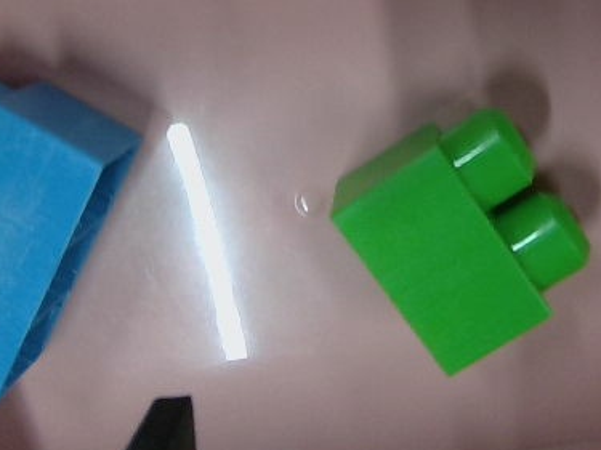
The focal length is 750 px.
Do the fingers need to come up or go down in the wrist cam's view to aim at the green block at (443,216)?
up
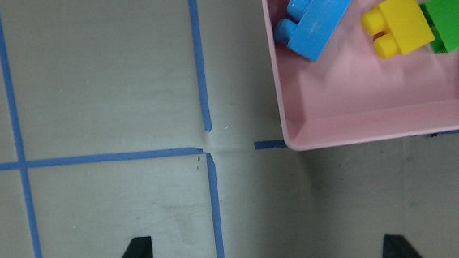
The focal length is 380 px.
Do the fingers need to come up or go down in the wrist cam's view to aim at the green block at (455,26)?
up
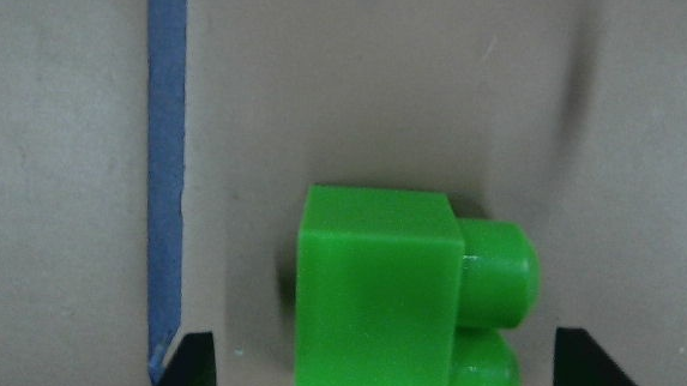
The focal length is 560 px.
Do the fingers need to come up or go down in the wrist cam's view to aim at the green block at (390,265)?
up
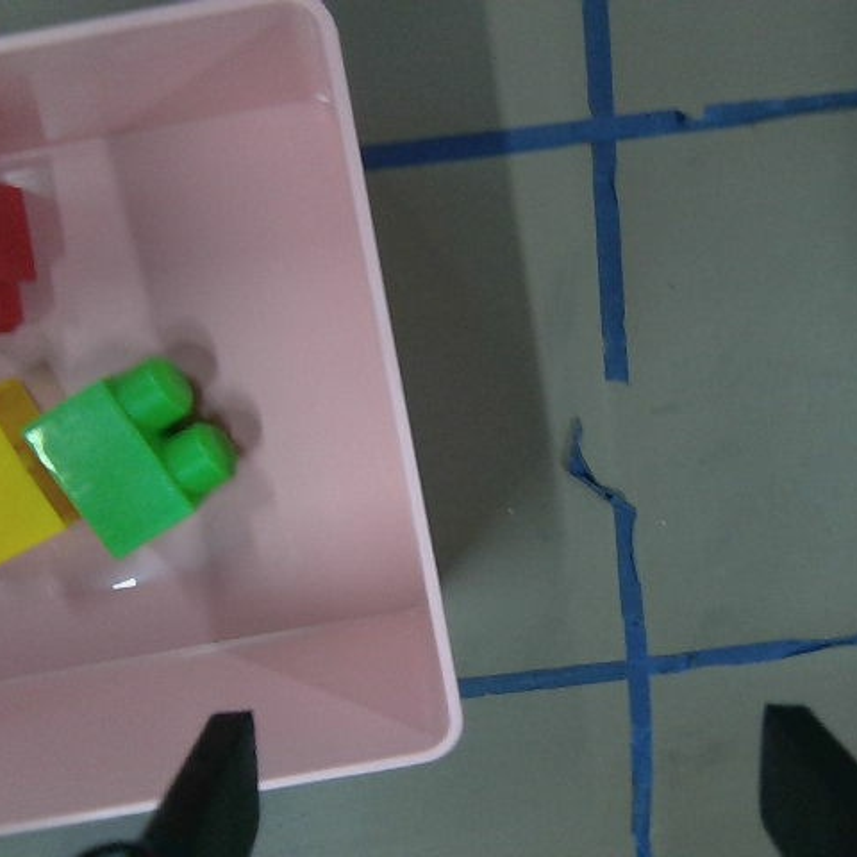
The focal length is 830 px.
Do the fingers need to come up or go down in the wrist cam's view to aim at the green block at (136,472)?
up
